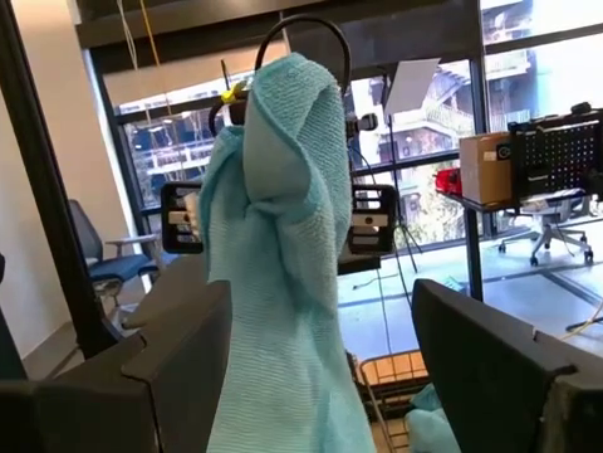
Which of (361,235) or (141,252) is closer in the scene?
(361,235)

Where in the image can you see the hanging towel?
(282, 252)

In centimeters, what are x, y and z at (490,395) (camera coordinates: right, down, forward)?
(3.4, 3.0, 7.3)

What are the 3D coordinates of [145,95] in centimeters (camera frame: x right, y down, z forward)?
(-138.3, -115.9, 354.2)

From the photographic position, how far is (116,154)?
3605mm

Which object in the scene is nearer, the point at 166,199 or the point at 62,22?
the point at 166,199

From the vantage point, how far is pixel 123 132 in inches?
142.93

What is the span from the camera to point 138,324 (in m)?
1.118

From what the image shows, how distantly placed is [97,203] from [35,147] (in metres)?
3.209

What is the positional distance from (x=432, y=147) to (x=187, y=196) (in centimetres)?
359.6

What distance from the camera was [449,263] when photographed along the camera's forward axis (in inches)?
138.09

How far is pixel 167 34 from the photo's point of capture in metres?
3.419

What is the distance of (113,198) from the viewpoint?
3.519 meters

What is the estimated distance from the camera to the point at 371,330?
9.016ft

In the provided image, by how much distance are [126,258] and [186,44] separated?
1.876 m

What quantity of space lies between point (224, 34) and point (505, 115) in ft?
8.215

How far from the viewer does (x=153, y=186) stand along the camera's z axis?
146.83 inches

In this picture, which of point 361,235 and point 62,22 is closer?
point 361,235
